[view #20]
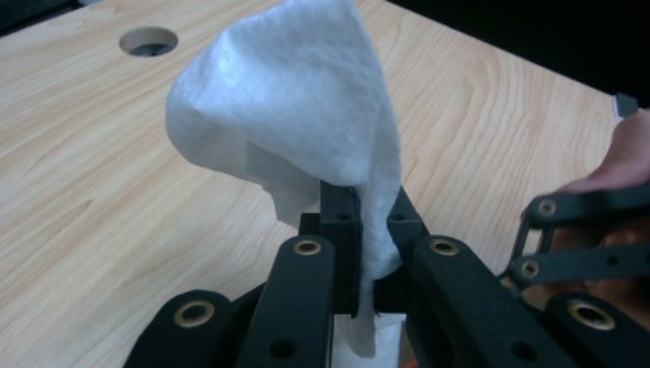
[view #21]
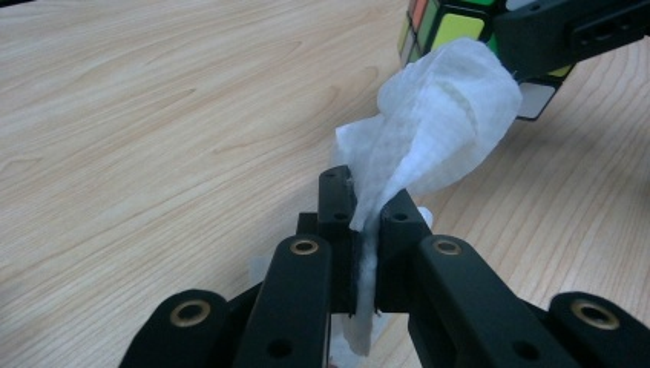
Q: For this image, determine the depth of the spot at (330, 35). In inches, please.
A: 11.0
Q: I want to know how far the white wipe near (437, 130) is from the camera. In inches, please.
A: 3.6
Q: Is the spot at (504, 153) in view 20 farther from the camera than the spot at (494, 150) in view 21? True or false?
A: True
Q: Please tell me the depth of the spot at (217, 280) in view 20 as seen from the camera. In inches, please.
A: 7.3
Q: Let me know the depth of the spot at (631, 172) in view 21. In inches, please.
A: 7.9
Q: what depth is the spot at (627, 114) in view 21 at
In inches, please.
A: 9.4
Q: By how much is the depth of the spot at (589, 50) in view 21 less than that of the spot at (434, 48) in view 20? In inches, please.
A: 10.2
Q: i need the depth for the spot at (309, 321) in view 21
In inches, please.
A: 2.1
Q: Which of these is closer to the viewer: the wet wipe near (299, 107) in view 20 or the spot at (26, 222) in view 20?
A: wet wipe near (299, 107) in view 20
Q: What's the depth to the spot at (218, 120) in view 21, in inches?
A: 7.9
